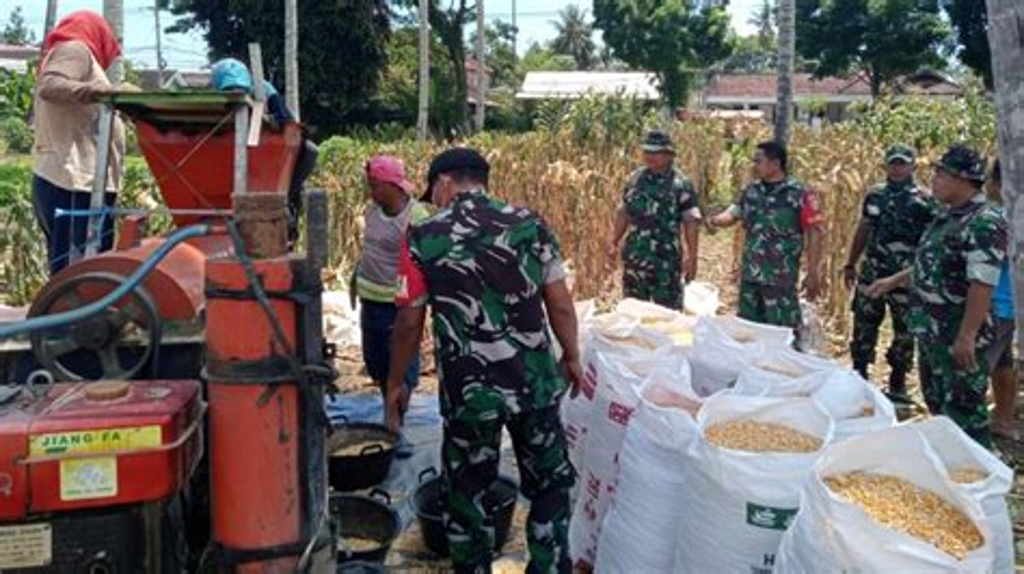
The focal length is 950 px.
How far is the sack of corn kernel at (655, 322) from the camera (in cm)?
444.3
